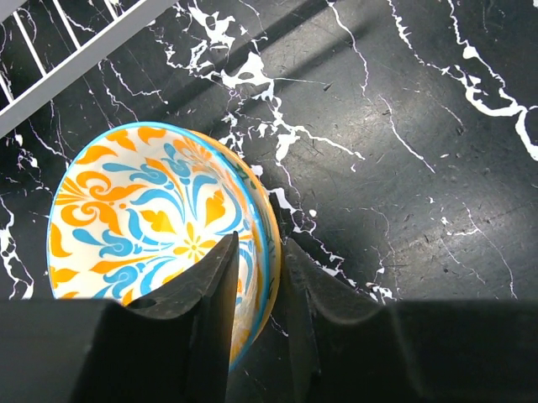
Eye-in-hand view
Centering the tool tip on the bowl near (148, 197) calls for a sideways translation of 6.6 cm left.
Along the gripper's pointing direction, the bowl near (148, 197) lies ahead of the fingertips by 4.6 cm.
